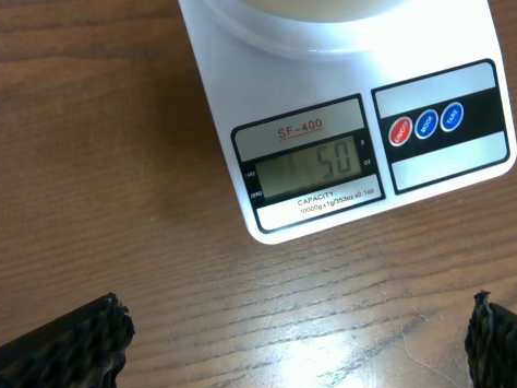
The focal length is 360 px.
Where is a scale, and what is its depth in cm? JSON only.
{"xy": [360, 104], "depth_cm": 17.6}
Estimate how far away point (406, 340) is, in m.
0.20
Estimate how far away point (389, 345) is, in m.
0.20
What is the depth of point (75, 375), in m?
0.07
